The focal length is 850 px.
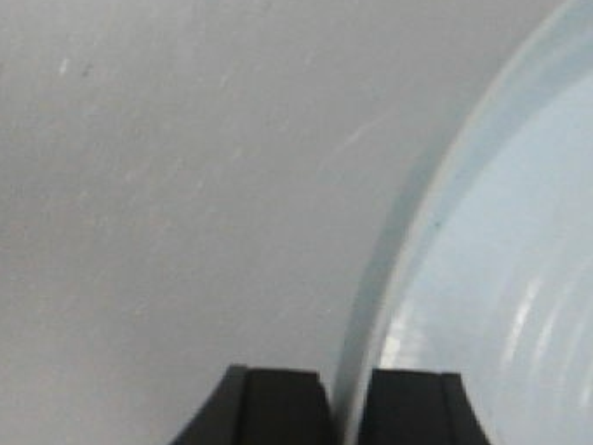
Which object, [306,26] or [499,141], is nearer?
[499,141]

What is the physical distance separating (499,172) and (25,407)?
0.389ft

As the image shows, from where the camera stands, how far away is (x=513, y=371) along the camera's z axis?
161 millimetres

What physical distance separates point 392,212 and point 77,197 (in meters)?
0.074

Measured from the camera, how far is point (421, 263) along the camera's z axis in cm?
15.1

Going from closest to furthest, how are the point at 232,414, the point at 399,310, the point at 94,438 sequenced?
the point at 232,414
the point at 399,310
the point at 94,438

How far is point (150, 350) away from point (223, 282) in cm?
2.3

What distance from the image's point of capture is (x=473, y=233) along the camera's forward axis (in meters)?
0.155

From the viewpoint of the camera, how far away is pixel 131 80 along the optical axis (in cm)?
20.2

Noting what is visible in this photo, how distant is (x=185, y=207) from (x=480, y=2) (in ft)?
0.294

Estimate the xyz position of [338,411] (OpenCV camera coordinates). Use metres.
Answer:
(0.006, 0.028, 0.124)

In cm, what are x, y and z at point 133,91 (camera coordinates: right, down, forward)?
(-3.8, -3.0, 20.2)

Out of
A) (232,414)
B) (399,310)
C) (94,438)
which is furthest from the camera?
(94,438)

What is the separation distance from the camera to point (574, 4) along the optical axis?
0.504ft

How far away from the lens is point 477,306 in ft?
0.513

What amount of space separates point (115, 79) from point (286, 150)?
0.042 m

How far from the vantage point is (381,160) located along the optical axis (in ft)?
0.688

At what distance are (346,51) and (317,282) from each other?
5.7 centimetres

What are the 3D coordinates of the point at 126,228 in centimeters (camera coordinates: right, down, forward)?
(-3.9, 0.1, 20.1)

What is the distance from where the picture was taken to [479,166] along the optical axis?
0.154m

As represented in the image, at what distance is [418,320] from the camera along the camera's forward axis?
15.2 cm

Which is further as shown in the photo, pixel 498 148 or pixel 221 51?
pixel 221 51
